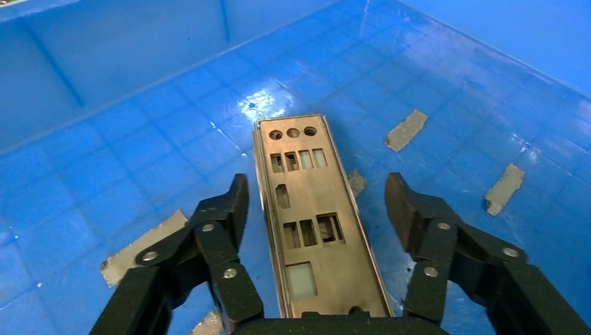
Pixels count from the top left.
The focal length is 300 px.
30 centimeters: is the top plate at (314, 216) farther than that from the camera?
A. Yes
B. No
B
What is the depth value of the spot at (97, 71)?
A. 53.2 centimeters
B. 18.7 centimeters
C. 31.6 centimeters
B
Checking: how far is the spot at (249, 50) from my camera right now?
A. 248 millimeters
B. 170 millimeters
A
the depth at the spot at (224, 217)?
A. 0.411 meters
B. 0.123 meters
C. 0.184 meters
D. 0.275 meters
B
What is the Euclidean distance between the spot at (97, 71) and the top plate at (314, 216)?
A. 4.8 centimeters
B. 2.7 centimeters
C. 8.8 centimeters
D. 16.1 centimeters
D
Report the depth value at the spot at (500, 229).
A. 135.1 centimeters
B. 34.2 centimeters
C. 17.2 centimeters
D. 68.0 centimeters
C
